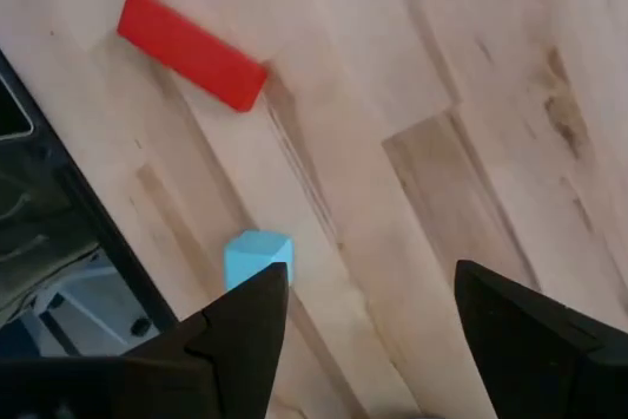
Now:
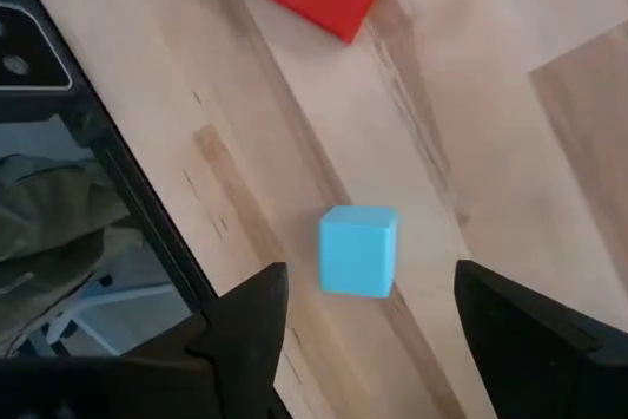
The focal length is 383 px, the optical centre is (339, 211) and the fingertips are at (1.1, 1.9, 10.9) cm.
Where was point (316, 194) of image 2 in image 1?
[230, 220]
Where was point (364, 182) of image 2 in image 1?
[266, 213]
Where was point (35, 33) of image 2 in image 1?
[2, 90]
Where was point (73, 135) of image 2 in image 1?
[37, 164]
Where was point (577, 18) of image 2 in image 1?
[413, 103]
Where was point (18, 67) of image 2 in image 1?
out of view
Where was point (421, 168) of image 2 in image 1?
[306, 204]
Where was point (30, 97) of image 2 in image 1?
out of view
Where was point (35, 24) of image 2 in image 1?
[2, 82]
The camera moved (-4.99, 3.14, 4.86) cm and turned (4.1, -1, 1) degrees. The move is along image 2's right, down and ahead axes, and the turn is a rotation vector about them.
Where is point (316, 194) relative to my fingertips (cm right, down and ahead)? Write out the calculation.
Same point in image 1: (230, 220)
Lens distortion: small
Without the rotation = (230, 220) rotated by (-4.1, 1, -1) degrees = (237, 249)
Parallax in x = 237 - 316 = -79 px
Pixels from centre = 237 - 339 = -102 px
Depth = (focal length × move right - pixels from centre × move ahead) / parallax = (383 × (-4.99) - (-102) × 4.86) / (-79) = (-1911.17 - (-495.72)) / (-79) = -1415.45 / (-79) = 17.9 cm
Right of the camera = (x - centre x) × depth / focal length = (316 - 339) × 17.9 / 383 = -1.1 cm
Down from the camera = (y - centre y) × depth / focal length = (194 - 211) × 17.9 / 383 = -0.8 cm
From the fingertips = (right, down, depth) - fingertips = (-1.1, -0.8, 17.9) - (1.1, 1.9, 10.9) = (-2.2, -2.7, 7.0) cm
Between the fingers? no
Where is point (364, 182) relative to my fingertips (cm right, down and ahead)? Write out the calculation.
Same point in image 1: (266, 213)
Lens distortion: small
Without the rotation = (266, 213) rotated by (-4.1, 1, -1) degrees = (273, 242)
Parallax in x = 273 - 364 = -91 px
Pixels from centre = 273 - 339 = -66 px
Depth = (focal length × move right - pixels from centre × move ahead) / parallax = (383 × (-4.99) - (-66) × 4.86) / (-91) = (-1911.17 - (-320.76)) / (-91) = -1590.41 / (-91) = 17.5 cm
Right of the camera = (x - centre x) × depth / focal length = (364 - 339) × 17.5 / 383 = 1.1 cm
Down from the camera = (y - centre y) × depth / focal length = (182 - 211) × 17.5 / 383 = -1.3 cm
From the fingertips = (right, down, depth) - fingertips = (1.1, -1.3, 17.5) - (1.1, 1.9, 10.9) = (0.0, -3.2, 6.6) cm
Between the fingers? no
